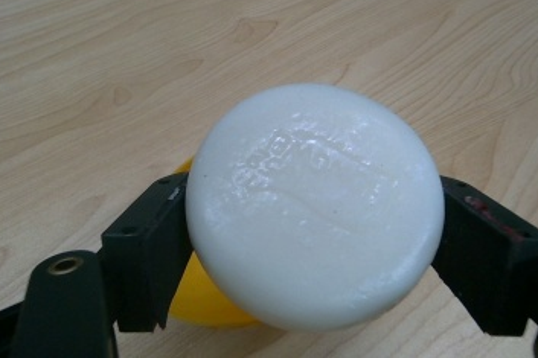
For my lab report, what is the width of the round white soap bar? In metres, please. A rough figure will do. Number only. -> 0.06
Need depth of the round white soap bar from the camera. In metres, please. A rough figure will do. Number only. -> 0.07
